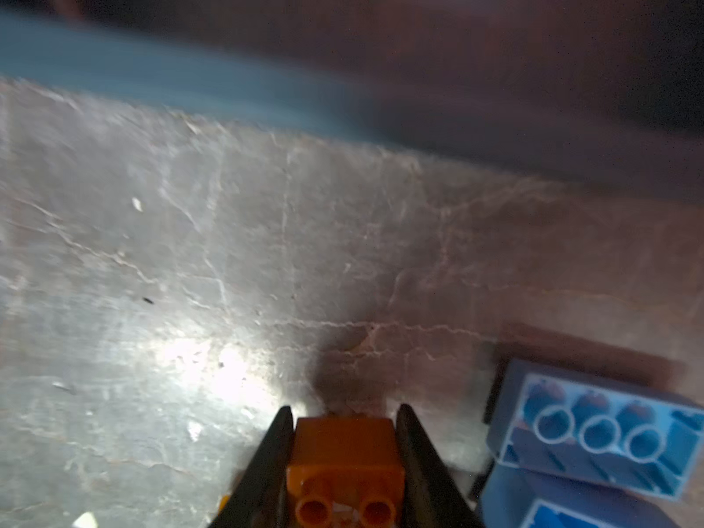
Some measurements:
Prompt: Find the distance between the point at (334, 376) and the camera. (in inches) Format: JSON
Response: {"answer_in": 4.3}

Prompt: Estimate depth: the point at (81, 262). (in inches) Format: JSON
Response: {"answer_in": 3.8}

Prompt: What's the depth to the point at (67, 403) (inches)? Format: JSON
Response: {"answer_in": 4.2}

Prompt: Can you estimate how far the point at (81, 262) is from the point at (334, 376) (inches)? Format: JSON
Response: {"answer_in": 3.7}

